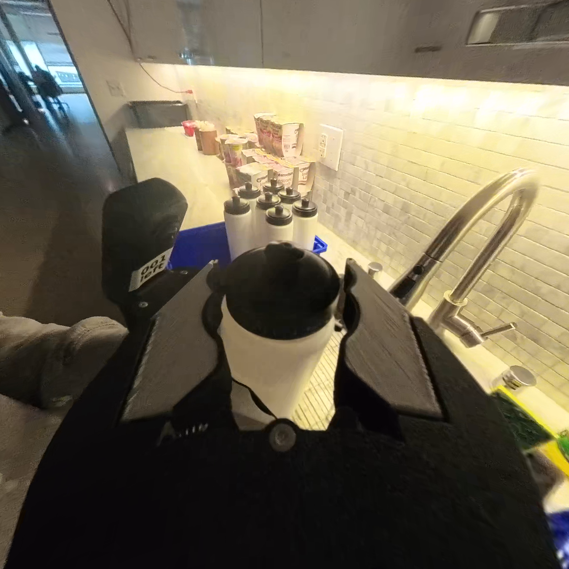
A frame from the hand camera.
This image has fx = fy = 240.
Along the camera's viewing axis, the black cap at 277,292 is 11.9 centimetres out.
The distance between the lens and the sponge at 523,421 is 40.3 centimetres.
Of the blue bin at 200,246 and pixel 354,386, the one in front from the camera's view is pixel 354,386.
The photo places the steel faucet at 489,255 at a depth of 41.3 centimetres.
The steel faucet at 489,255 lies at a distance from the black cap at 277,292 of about 46.6 centimetres.
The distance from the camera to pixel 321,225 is 95.5 centimetres.
